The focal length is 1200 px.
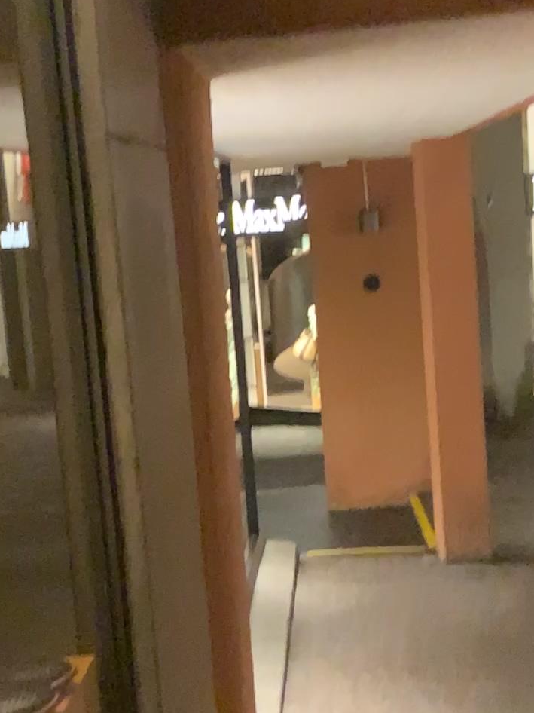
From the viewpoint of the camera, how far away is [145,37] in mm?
2163

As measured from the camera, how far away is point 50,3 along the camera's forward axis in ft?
5.70

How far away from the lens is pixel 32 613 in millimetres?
1880

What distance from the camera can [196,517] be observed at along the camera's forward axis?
224 centimetres

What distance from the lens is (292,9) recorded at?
2.26 meters

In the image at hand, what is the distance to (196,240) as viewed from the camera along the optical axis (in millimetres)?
2402

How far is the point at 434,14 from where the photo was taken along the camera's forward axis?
7.52ft

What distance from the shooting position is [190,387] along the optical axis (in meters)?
2.31

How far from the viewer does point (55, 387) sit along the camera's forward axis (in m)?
1.82
